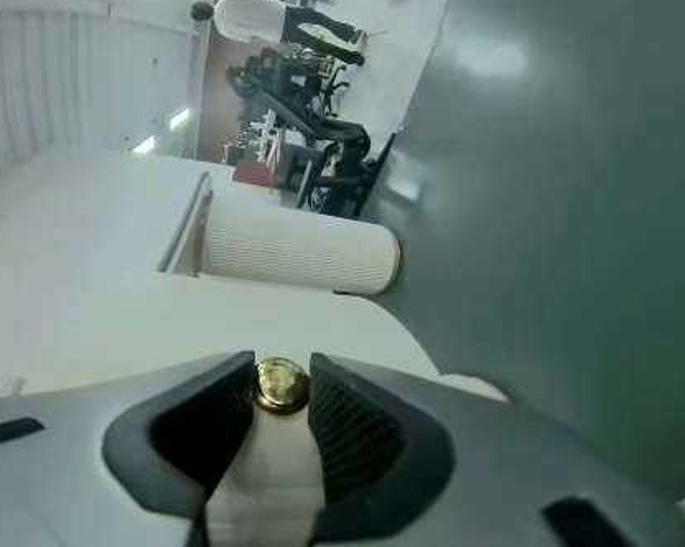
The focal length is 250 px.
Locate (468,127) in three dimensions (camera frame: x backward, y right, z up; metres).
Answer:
(-0.655, 0.397, 0.413)

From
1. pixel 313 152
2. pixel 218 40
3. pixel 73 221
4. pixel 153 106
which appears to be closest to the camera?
pixel 73 221

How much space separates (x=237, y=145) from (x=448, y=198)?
3.75 metres

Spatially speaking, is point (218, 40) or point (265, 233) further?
point (218, 40)

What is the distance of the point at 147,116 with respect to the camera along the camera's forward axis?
2.75 meters

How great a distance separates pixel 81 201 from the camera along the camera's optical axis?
0.92 meters

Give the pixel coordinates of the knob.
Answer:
(282, 384)

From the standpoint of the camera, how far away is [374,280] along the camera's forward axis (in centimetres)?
92.3

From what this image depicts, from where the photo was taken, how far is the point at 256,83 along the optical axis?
854 mm

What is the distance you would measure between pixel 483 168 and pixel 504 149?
0.08 meters

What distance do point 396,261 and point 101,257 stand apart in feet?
4.25

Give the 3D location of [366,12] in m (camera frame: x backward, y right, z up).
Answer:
(-1.776, 0.427, 2.629)

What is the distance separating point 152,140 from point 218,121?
253.1 centimetres

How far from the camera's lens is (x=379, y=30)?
1.60 metres

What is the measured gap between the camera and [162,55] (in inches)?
95.97

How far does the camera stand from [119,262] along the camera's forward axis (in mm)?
834

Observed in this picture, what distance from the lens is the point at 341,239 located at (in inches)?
33.36

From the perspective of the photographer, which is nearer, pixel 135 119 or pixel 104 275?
pixel 104 275
